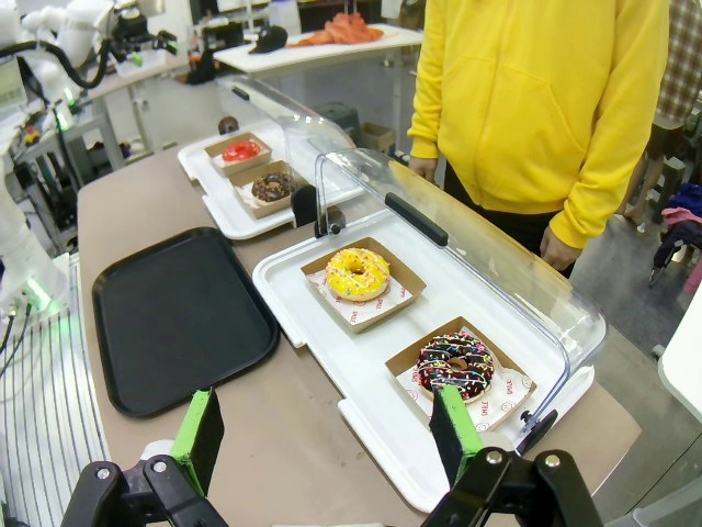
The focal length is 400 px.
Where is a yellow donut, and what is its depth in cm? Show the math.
Pixel: (357, 271)
Endpoints: (327, 274), (388, 274)
Apparent span = 388 - 327 = 61 px
Real span ~ 8.8 cm
Depth = focal length * real span / apparent span = 400 * 8.8 / 61 = 57.7 cm
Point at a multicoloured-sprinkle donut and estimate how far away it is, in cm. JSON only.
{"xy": [456, 359], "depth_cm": 45.0}
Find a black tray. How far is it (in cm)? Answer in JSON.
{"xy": [183, 321], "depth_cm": 56.5}
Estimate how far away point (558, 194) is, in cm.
66.9
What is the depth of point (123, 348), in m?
0.529
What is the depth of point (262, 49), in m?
1.716
